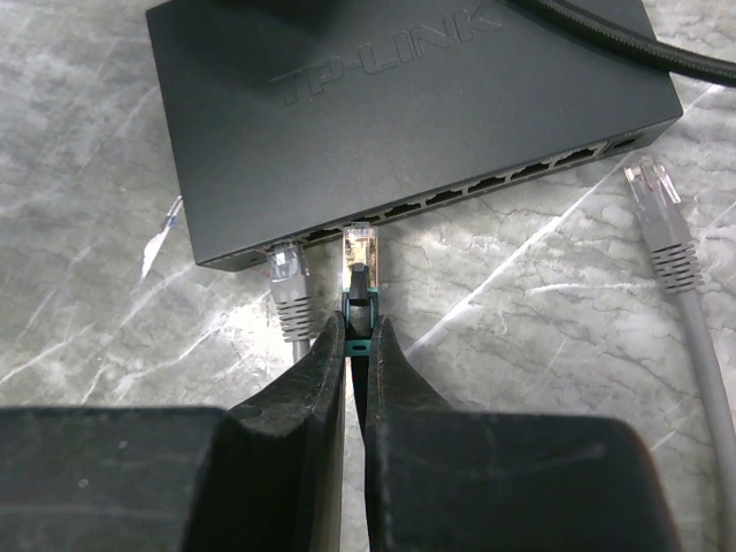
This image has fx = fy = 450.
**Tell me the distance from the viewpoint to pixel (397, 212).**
15.8 cm.

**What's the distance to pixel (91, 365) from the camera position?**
18.8 cm.

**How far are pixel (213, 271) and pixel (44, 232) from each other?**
8.5 cm.

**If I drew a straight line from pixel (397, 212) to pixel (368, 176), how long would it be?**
1.8 cm.

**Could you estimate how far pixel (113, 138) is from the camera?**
19.5 cm.

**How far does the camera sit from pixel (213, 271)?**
18.1 cm.

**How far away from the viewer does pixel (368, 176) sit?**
14.6 cm.

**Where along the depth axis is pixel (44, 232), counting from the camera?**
19.8 cm.

